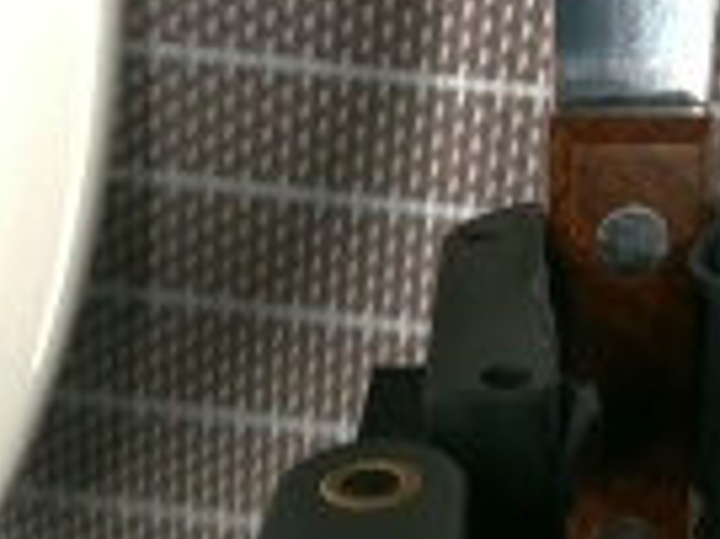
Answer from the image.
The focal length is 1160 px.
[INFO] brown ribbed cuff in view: No.
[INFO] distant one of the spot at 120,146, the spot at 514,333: The spot at 120,146.
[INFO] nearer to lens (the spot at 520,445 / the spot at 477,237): The spot at 520,445.
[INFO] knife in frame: Yes.
